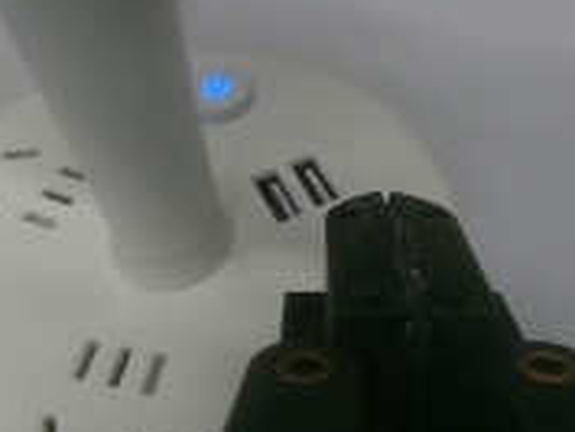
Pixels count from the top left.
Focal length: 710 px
(1) i need the depth for the lit blue button seen at column 219, row 92
A rough figure will do.
Solution: 16 centimetres
(2) i need the depth for the spot at column 190, row 225
A rough figure will do.
Solution: 13 centimetres
(3) i need the depth for the spot at column 125, row 232
A rough figure will do.
Solution: 13 centimetres
